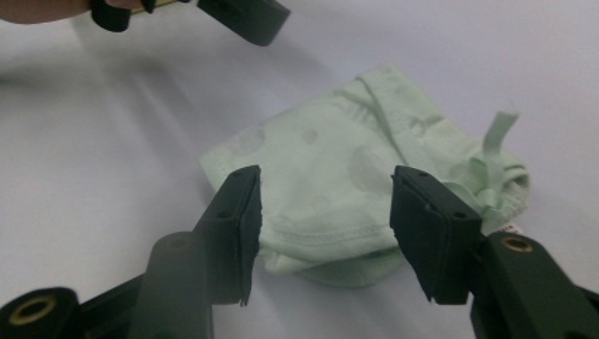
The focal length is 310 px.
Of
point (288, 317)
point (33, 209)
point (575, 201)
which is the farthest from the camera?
point (33, 209)

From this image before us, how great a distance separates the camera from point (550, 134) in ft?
0.585

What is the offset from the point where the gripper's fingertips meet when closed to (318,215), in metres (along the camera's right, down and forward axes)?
(-0.002, 0.011, 0.002)

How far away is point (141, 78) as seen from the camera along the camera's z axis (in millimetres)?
237

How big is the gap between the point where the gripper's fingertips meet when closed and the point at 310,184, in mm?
21

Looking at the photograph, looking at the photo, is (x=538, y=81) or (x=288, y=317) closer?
(x=288, y=317)

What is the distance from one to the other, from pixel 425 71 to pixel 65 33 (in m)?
0.322

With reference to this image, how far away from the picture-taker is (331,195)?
12.4 cm

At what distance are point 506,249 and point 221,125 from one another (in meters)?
0.174

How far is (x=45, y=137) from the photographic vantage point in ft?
0.674

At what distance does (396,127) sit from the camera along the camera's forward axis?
0.514ft

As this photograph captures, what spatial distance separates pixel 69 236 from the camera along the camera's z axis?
0.526 feet

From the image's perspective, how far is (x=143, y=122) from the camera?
0.208 metres

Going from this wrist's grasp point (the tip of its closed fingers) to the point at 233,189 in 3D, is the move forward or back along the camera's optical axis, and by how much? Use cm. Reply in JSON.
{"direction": "back", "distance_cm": 2.9}

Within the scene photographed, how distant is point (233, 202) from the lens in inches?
3.02

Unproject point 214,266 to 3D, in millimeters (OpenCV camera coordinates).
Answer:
(-19, 22, 70)

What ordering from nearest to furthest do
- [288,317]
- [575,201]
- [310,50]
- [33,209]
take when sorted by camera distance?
[288,317], [575,201], [33,209], [310,50]

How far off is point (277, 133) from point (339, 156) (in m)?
0.038

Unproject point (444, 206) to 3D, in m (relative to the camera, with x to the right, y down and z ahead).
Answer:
(0.034, 0.009, 0.072)

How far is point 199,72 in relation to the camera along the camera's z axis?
23.6 centimetres

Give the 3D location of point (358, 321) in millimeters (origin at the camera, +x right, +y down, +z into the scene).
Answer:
(24, 63, 127)

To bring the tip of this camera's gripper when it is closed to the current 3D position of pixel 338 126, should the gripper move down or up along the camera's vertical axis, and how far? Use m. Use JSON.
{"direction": "up", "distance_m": 0.029}

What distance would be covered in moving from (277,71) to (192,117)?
0.072 meters

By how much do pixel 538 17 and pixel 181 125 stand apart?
298mm

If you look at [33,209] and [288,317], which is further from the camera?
[33,209]

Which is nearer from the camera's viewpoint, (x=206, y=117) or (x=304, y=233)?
(x=304, y=233)

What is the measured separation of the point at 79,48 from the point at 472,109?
31.9 centimetres
